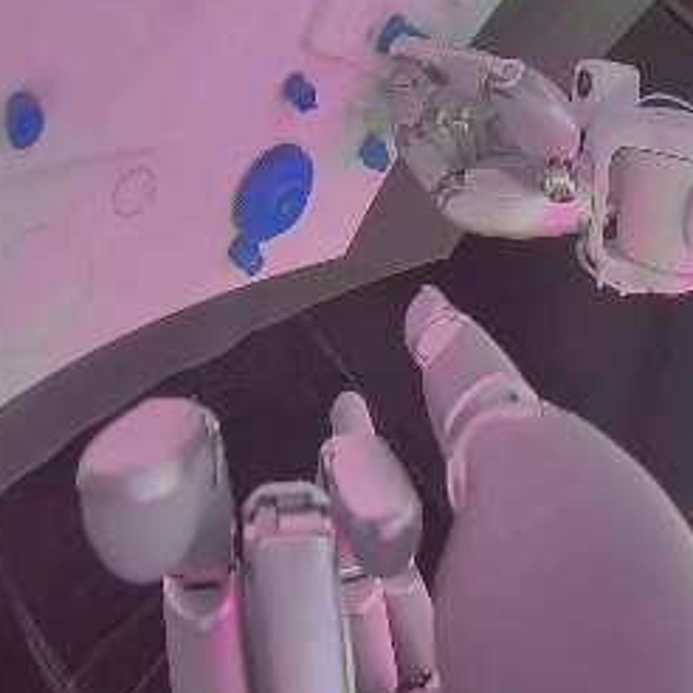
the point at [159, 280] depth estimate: 25cm.
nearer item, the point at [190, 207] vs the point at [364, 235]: The point at [190, 207].
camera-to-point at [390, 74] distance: 27cm.
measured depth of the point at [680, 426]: 82cm.
